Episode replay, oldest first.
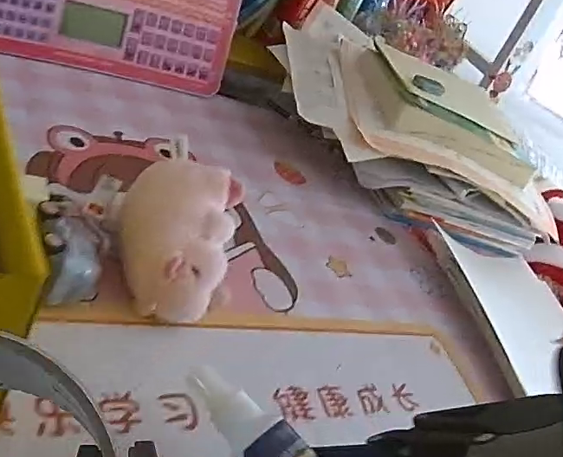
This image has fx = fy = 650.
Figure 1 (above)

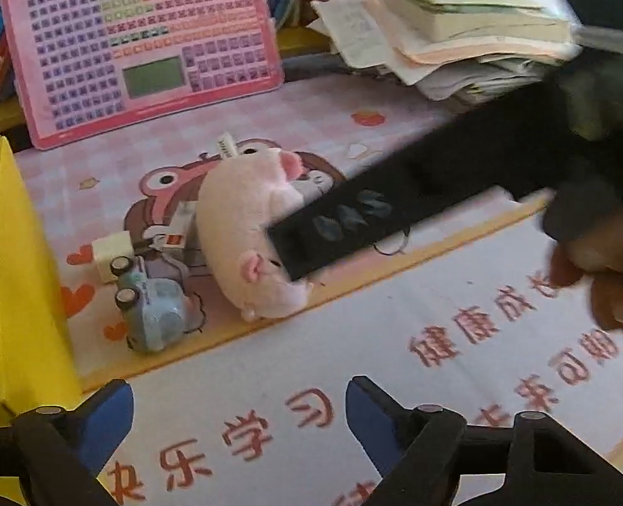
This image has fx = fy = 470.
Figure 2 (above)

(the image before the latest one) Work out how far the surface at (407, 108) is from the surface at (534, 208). Just about 8.2 inches.
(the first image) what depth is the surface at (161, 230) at Approximately 15.2 inches.
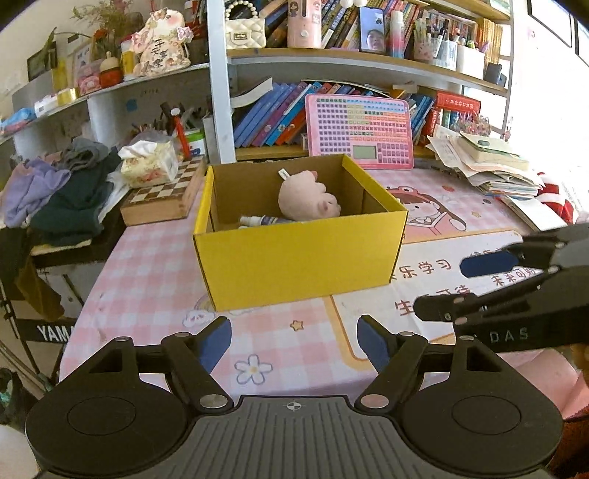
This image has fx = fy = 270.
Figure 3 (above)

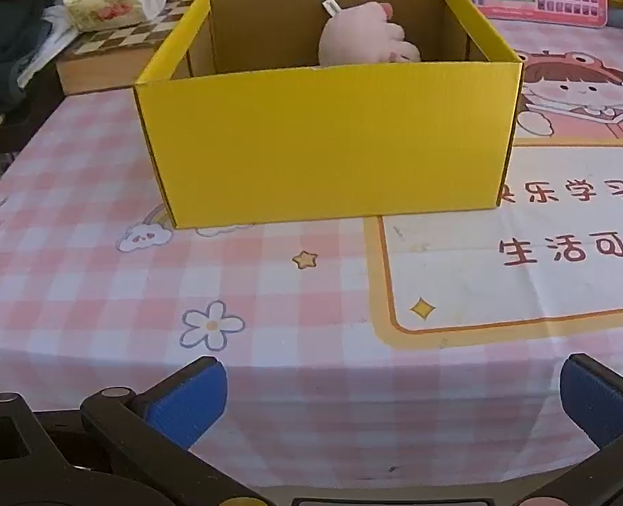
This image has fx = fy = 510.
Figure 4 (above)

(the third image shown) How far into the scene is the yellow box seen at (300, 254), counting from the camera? Approximately 12.0 inches.
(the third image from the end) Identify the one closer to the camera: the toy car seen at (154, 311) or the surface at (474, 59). It looks like the toy car seen at (154, 311) is nearer.
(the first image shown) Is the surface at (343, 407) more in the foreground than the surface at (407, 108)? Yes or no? Yes
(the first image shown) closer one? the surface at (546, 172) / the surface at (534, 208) The surface at (534, 208) is closer to the camera.
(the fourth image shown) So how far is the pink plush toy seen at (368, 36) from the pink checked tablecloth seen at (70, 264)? Best guess: 12.0 inches.
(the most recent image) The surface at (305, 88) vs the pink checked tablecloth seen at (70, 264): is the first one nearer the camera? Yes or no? Yes
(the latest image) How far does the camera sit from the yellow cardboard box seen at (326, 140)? I'd say 12.6 inches.
